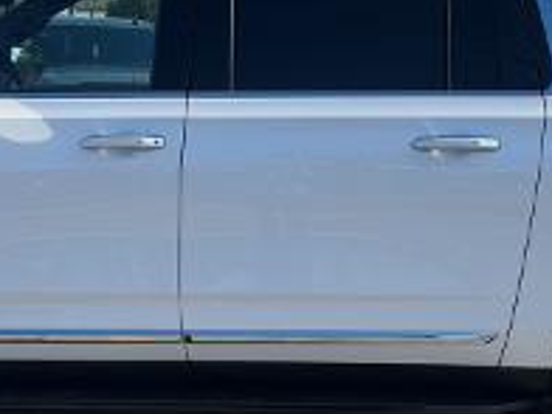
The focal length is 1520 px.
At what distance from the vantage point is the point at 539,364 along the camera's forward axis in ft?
15.9

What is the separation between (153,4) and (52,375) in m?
1.25

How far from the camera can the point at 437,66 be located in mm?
4815

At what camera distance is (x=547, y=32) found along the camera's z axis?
4.86 metres

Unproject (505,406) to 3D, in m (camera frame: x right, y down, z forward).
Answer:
(0.73, 0.63, 4.81)

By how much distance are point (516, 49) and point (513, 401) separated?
3.68 feet

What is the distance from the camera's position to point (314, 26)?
191 inches

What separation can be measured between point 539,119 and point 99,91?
1.38 m

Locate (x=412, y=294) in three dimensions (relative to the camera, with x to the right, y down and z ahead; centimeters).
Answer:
(43, 27, 473)

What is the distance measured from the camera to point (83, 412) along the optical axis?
4851 mm

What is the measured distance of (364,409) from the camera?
4.80 m

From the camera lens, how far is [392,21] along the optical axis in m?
4.86

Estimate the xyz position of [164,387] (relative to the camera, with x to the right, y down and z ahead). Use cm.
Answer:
(-36, 59, 491)

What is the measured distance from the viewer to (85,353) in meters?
4.82

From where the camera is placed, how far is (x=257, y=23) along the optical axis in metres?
4.88

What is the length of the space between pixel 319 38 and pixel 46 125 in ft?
2.99

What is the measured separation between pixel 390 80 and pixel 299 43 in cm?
31

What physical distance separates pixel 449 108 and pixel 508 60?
275 millimetres
